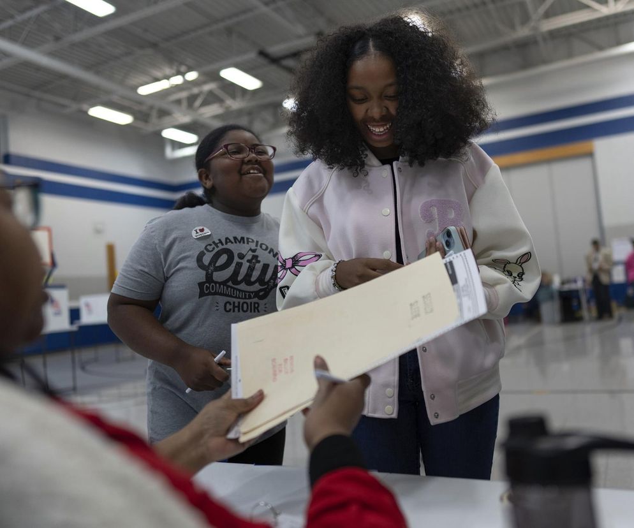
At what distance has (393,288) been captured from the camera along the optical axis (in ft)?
2.93

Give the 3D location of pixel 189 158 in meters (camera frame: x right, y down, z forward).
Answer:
(-3.37, -2.79, 14.25)

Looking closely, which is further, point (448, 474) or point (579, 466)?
point (448, 474)

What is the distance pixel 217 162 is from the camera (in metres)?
1.78

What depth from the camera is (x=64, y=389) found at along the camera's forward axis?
5754 millimetres

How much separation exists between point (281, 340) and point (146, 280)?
31.6 inches

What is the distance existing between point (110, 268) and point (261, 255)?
1067cm

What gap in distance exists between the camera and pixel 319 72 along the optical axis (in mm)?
1305

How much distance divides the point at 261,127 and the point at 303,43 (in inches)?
164

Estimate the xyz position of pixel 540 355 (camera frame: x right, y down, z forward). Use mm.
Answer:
(2519, 1031, 6066)

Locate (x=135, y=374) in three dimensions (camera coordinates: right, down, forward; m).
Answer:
(-2.30, 1.40, 6.82)

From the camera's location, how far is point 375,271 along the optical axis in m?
1.04

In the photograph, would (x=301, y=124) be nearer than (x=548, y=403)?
Yes

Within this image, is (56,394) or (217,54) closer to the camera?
(56,394)

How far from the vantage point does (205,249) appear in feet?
5.36

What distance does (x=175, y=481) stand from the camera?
46cm

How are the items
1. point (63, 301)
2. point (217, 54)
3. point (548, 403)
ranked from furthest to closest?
point (217, 54) > point (63, 301) > point (548, 403)

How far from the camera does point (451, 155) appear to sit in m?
1.22

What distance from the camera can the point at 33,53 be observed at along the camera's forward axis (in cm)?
774

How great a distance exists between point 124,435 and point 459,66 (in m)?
1.14

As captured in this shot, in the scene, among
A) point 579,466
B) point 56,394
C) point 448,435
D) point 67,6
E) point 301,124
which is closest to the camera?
point 579,466

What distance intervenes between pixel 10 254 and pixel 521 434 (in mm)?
469

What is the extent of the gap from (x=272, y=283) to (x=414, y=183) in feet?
2.13
